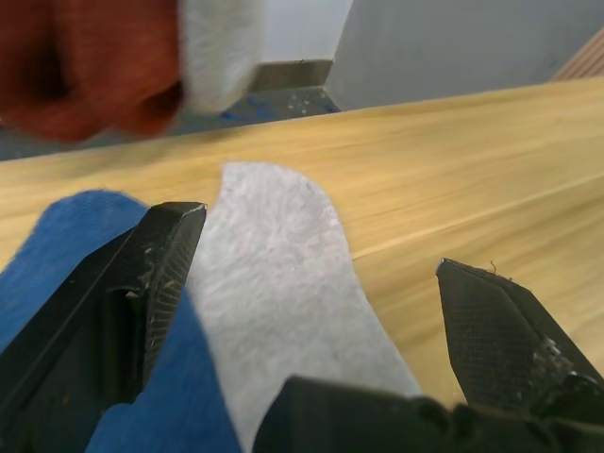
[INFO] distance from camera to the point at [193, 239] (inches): 3.6
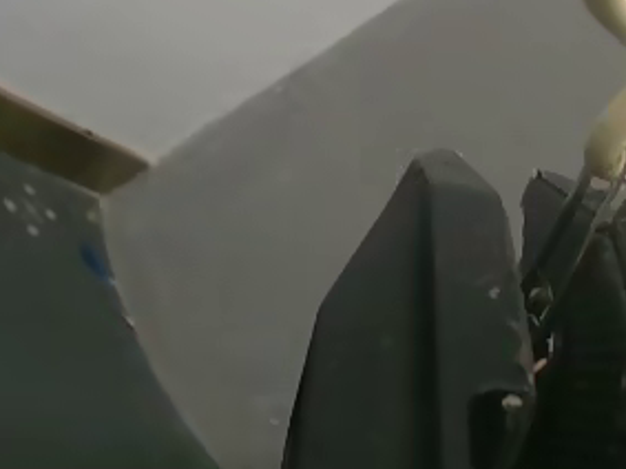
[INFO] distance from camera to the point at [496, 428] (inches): 2.5
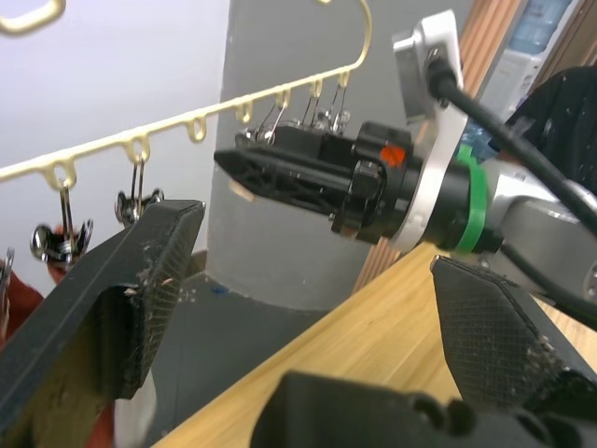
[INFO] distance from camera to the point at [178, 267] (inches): 3.1
